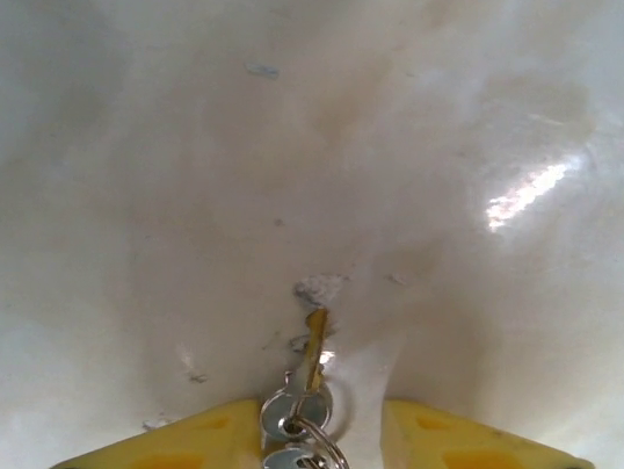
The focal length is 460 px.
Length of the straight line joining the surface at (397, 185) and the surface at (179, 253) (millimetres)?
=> 39 millimetres
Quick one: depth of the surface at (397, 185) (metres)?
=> 0.072 metres
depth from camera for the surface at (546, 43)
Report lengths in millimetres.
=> 62 millimetres
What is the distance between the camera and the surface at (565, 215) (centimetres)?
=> 7.1 centimetres
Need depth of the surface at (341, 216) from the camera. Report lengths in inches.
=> 2.9 inches
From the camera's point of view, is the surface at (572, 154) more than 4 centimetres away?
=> yes
